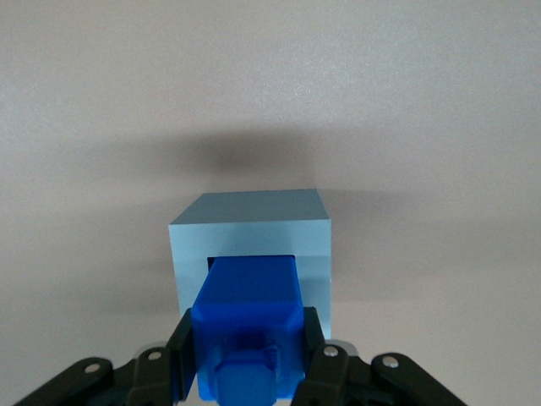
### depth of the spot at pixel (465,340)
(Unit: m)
~0.284 m.

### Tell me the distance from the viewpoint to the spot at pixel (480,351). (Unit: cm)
~28.6 cm.

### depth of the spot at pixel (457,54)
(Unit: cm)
~22.8 cm.

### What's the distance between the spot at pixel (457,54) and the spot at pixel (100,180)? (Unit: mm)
~283 mm.

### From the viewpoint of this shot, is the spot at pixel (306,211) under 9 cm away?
No.

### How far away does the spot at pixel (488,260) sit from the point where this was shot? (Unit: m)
~0.265 m.

